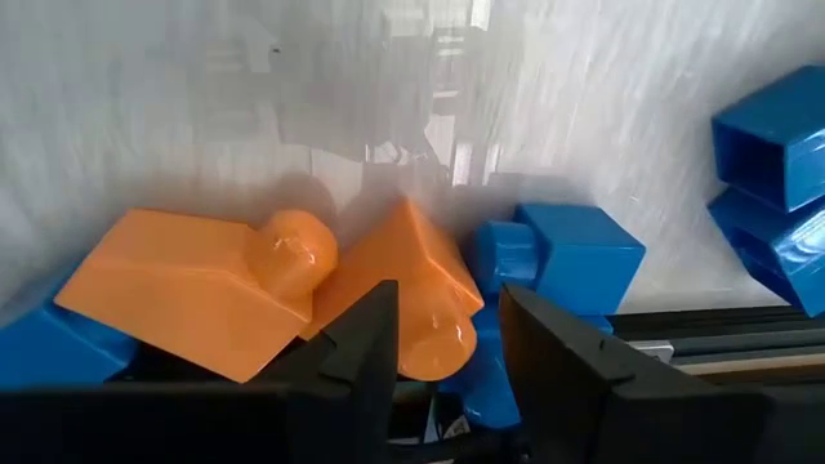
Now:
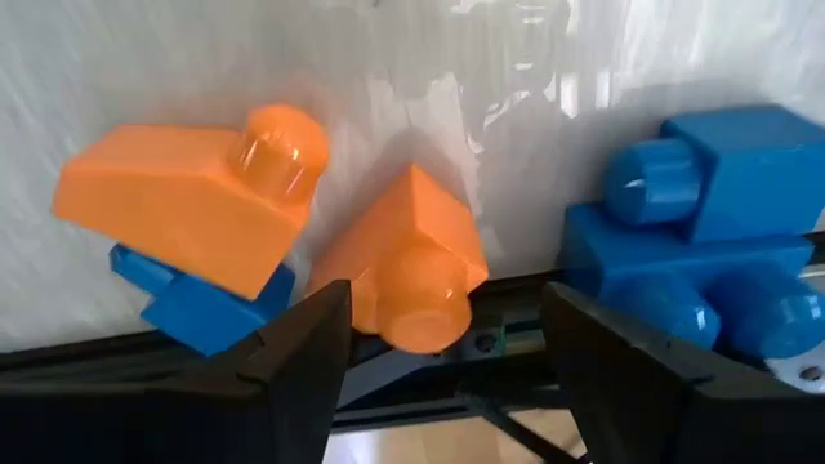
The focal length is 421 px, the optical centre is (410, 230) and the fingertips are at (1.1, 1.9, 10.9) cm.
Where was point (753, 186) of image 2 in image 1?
[575, 273]
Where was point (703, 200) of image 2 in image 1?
[538, 279]
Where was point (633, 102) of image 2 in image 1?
[495, 185]
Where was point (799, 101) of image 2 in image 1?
[614, 209]
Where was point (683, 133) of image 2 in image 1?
[530, 220]
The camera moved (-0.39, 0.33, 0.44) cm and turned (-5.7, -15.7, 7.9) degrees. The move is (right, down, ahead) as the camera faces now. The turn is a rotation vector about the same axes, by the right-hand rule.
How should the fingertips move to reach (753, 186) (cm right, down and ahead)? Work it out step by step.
Same point in image 1: (575, 273)
Lens distortion: small, but the shift is too small to rely on once the turn is undone
Depth: about 12.1 cm
Right of the camera = (x - centre x) * depth / focal length = (753 - 410) * 12.1 / 421 = 9.9 cm
Down from the camera = (y - centre y) * depth / focal length = (186 - 230) * 12.1 / 421 = -1.3 cm
Offset = (right, down, depth) - fingertips = (9.9, -1.3, 12.1) - (1.1, 1.9, 10.9) = (8.8, -3.2, 1.2) cm
If I closed now, would that point be between the fingertips? no
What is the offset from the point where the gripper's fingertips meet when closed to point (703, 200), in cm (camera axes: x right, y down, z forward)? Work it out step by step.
Same point in image 1: (538, 279)
Lens distortion: small, but the shift is too small to rely on once the turn is undone
Depth: about 12.4 cm
Right of the camera = (x - centre x) * depth / focal length = (703 - 410) * 12.4 / 421 = 8.6 cm
Down from the camera = (y - centre y) * depth / focal length = (200 - 230) * 12.4 / 421 = -0.9 cm
Offset = (right, down, depth) - fingertips = (8.6, -0.9, 12.4) - (1.1, 1.9, 10.9) = (7.5, -2.8, 1.5) cm
If I closed now, would that point be between the fingertips? no
